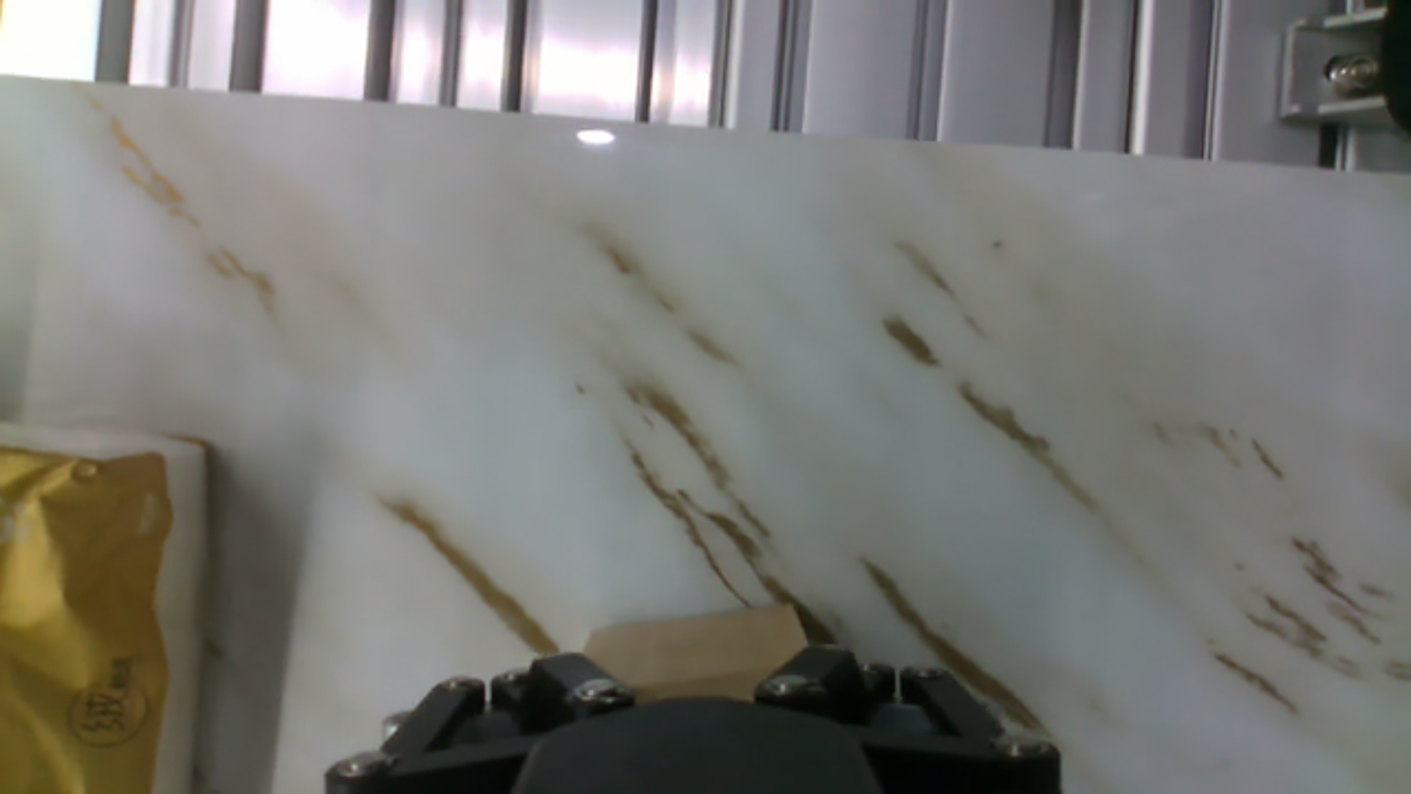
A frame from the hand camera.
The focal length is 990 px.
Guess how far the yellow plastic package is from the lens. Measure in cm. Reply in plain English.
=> Depth: 24.8 cm.
